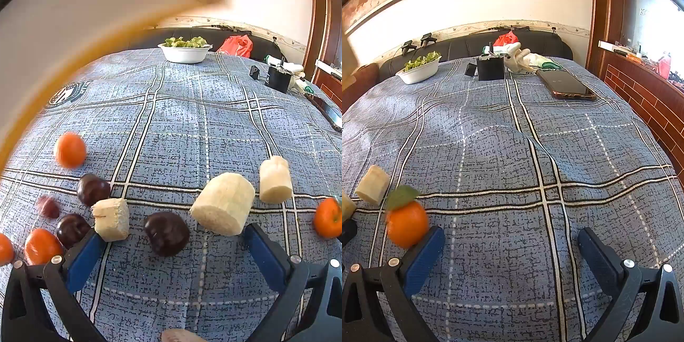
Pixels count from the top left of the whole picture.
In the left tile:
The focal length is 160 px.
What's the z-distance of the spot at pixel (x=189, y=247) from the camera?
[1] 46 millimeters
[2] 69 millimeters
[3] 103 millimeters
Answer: 3
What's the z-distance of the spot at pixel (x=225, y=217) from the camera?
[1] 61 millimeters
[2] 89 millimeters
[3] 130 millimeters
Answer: 2
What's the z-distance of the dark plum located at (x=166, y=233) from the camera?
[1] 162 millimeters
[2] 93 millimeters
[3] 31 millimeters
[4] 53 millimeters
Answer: 2
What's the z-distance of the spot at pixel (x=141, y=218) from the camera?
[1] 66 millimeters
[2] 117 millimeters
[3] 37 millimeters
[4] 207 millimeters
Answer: 2
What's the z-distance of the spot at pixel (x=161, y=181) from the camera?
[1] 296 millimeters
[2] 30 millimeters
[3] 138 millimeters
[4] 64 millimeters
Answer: 3
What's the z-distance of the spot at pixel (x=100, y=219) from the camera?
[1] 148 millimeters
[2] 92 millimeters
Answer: 2
